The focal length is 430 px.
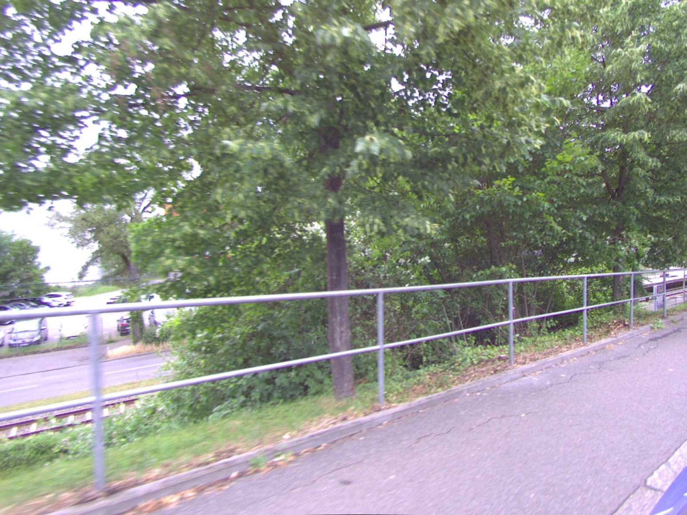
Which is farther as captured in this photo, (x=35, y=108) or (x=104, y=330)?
(x=104, y=330)

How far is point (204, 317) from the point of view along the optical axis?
5.14 metres

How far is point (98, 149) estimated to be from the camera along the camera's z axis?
4142 mm

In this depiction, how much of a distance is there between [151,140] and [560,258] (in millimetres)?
9338

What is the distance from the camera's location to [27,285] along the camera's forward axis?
4761cm

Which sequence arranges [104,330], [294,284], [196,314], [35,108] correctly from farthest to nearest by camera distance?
[104,330]
[294,284]
[196,314]
[35,108]

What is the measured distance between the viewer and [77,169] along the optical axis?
3908 millimetres

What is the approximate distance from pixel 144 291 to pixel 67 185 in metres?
1.30

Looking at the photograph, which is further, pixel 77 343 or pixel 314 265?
pixel 77 343

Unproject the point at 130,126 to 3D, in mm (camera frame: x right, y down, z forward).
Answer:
(-2143, -1276, 4380)

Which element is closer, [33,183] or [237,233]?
[33,183]

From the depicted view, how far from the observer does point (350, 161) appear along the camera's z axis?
10.6 feet

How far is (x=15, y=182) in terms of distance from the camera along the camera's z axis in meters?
3.61

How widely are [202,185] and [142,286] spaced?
1387mm

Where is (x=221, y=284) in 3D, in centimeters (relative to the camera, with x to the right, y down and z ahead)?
(-145, 31, 517)

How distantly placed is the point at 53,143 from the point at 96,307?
264 centimetres

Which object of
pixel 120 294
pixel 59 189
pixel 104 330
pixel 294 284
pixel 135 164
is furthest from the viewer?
pixel 104 330

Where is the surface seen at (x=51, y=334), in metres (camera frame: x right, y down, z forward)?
(-24.21, 6.20, 36.49)

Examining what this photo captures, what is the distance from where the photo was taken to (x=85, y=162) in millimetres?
3905

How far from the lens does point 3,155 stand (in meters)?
3.45

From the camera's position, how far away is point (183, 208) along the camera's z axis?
14.9ft

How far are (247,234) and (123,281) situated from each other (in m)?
33.7

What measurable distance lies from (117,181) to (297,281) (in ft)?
8.60
